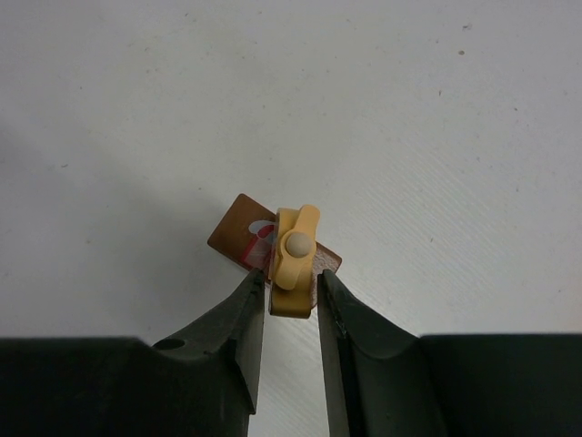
Q1. What distance is the pale tan block from the camera at in cm?
A1. about 13.4 cm

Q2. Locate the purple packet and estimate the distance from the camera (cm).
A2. I can't see the purple packet here.

Q3. Estimate the camera's range to pixel (111, 56). Answer in cm.
A3. about 27.4 cm

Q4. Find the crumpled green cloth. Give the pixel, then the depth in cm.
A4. No crumpled green cloth in view, so I can't say.

